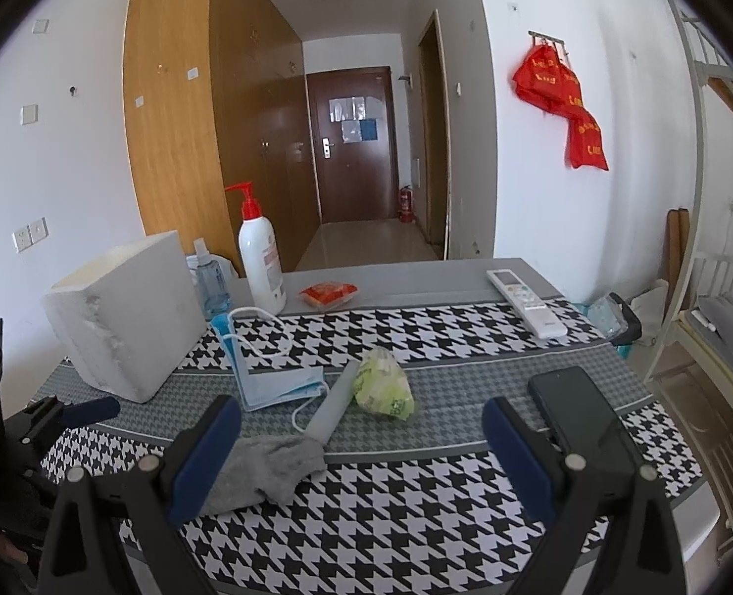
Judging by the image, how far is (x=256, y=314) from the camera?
45.0cm

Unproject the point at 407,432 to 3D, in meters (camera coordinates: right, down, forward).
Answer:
(0.036, 0.117, 0.246)

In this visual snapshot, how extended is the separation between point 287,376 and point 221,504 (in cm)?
15.0

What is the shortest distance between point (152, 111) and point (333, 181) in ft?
8.927

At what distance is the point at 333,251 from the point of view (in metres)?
2.925

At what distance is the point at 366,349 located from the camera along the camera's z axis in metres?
0.356

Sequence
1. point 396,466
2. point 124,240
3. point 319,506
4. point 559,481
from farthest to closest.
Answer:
1. point 124,240
2. point 396,466
3. point 319,506
4. point 559,481

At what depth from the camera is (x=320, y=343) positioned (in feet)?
1.229

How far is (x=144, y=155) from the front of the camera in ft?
3.822

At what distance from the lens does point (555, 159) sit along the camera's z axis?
110.1 cm

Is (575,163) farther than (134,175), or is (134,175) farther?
(134,175)

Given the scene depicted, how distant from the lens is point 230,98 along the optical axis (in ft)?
4.132

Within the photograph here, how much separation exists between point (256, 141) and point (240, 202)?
0.532 metres

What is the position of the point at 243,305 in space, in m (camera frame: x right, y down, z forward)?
(-0.204, 0.012, 0.478)

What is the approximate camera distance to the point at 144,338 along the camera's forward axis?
0.285m

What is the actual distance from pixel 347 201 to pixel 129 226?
9.335ft

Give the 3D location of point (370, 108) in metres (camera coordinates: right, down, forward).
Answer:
(0.065, -2.321, 3.193)

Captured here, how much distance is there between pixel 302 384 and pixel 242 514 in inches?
5.43

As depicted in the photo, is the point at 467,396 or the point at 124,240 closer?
the point at 467,396

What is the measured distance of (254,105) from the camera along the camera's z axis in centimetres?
159.5

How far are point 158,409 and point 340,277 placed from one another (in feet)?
1.213

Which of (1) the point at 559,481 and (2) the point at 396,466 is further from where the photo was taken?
(2) the point at 396,466

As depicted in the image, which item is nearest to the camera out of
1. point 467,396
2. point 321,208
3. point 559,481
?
point 559,481
